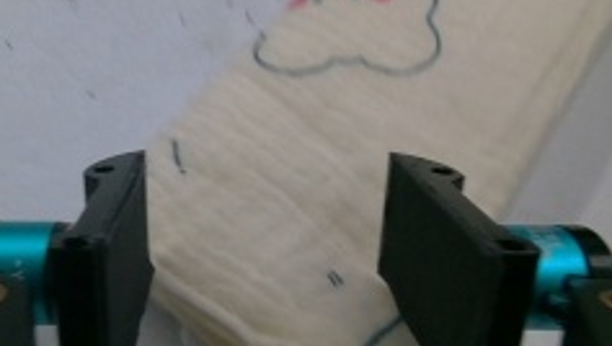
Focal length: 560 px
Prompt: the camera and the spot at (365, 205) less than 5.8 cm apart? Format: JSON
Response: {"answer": false}

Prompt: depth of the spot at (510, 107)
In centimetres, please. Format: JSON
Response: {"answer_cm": 16}

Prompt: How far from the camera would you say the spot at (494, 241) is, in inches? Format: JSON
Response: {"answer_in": 3}

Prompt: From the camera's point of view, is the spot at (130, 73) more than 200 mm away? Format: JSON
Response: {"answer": false}

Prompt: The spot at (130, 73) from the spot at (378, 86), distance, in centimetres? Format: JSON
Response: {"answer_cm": 7}

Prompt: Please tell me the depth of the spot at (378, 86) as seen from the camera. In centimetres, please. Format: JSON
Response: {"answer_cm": 15}

